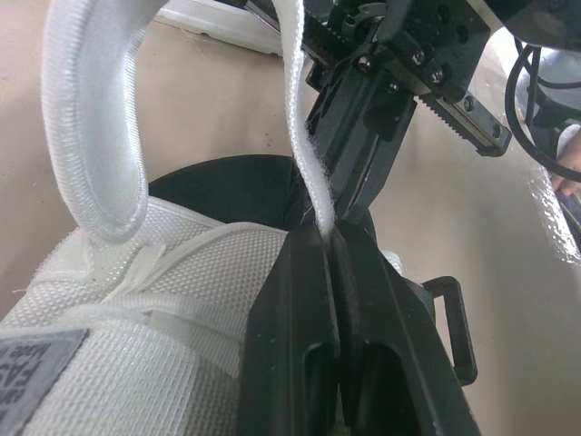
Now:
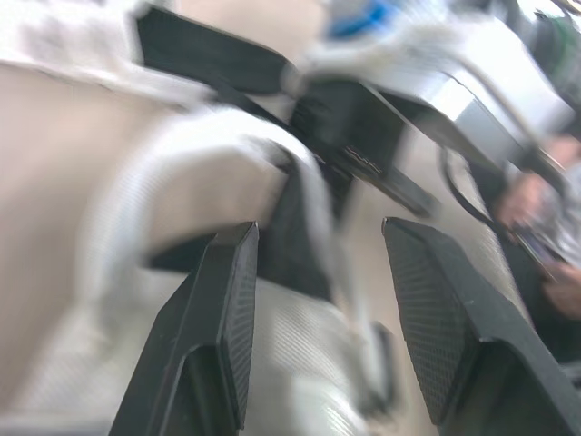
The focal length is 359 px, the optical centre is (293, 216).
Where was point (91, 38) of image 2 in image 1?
out of view
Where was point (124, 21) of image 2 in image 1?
out of view
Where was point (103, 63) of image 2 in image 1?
out of view
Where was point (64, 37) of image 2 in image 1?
out of view
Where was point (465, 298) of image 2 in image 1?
on the gripper
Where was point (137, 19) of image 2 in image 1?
out of view
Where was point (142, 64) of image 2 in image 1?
out of view
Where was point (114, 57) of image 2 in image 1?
out of view
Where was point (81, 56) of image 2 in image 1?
out of view
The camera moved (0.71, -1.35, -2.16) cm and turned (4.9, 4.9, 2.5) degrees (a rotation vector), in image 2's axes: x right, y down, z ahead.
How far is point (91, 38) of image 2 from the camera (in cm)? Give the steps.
Match in image 1: out of view, so can't triangulate
Estimated depth: about 20.1 cm
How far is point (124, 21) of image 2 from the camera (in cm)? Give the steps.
Match in image 1: out of view, so can't triangulate
Estimated depth: about 20.4 cm
